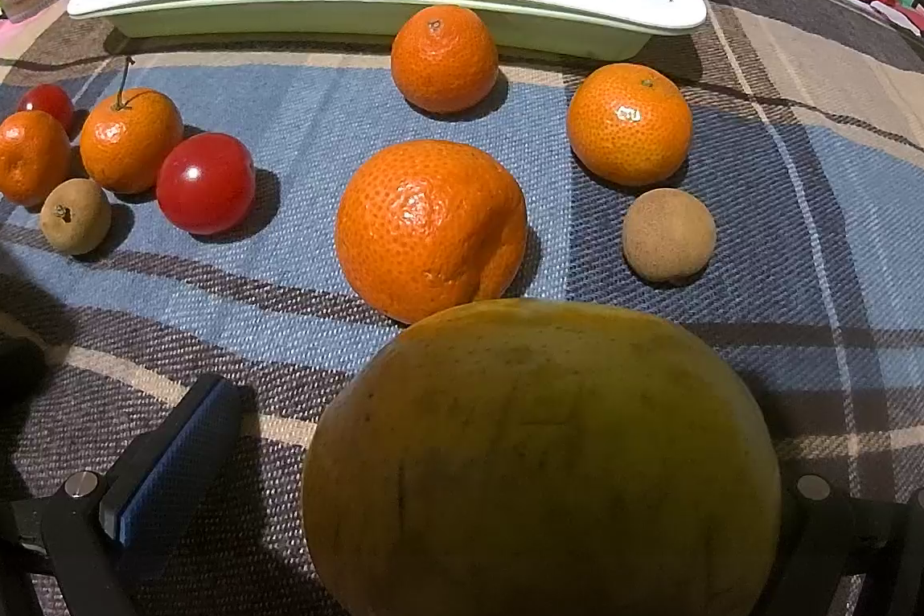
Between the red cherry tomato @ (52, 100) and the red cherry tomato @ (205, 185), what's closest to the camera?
red cherry tomato @ (205, 185)
